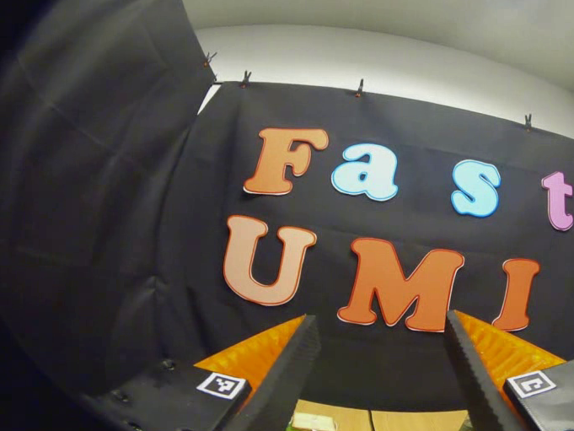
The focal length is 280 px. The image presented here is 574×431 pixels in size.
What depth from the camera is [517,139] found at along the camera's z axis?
25.78 inches

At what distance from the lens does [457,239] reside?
64.3 cm

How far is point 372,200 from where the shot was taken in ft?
2.516

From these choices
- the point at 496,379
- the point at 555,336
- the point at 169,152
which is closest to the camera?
the point at 496,379

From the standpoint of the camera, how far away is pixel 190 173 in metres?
0.945

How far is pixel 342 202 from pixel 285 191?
0.190 meters

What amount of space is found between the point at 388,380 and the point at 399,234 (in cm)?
54.2

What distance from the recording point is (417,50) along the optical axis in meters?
1.661

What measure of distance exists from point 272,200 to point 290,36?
2130 mm

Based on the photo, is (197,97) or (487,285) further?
(197,97)

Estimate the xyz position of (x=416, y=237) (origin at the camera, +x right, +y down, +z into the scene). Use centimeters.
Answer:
(35.6, 7.5, 68.5)

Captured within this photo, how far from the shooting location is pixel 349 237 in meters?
0.748

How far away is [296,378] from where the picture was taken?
11.0cm

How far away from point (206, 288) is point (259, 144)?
0.596 m

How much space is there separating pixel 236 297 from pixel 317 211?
1.362ft

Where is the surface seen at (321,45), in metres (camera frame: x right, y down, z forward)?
(0.177, -1.657, 1.913)

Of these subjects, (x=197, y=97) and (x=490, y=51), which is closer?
(x=197, y=97)

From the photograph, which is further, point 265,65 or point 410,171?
point 265,65

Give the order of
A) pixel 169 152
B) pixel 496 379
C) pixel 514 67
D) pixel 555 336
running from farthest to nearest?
pixel 514 67 > pixel 169 152 > pixel 555 336 > pixel 496 379

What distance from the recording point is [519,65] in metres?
1.274

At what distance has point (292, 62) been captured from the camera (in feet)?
6.423

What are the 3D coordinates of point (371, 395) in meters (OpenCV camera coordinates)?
(0.201, 0.677, 0.665)

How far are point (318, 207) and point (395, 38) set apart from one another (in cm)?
209.2
